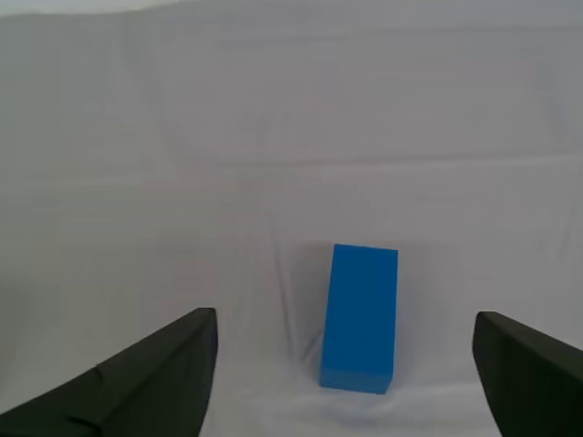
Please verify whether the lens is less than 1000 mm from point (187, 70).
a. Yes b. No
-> a
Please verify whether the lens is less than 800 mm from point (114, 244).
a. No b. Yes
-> b
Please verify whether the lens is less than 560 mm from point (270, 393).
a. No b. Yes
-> b
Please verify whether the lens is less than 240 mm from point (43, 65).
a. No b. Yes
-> a
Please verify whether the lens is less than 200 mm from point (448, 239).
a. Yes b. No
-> b
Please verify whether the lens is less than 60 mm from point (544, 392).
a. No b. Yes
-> a
